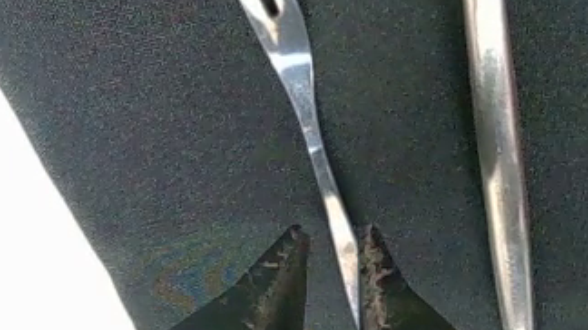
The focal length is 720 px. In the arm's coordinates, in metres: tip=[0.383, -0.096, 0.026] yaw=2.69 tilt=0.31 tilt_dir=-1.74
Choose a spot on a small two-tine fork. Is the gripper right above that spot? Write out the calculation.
Small two-tine fork: at (287, 42)
Where the gripper would land: (329, 231)
Gap right in the image ≈ -0.007 m
Gap up in the image ≈ 0.043 m
Image right, in the arm's axes = (cos(yaw), sin(yaw)) = (cos(2.69), sin(2.69)) = (-0.900, 0.436)
Image up, in the arm's axes = (-sin(yaw), cos(yaw)) = (-0.436, -0.900)
Move = gap right * image right + gap up * image up = -0.007 * (-0.900, 0.436) + 0.043 * (-0.436, -0.900) = (-0.012, -0.042) m
New position = tip + move = (0.383, -0.096) + (-0.012, -0.042) = (0.371, -0.138) m
Distance to move = sqrt((-0.012)^2 + (-0.042)^2) = 0.044 m
Lined up (within 0.02 m)? 0.044 >= 0.02, so no
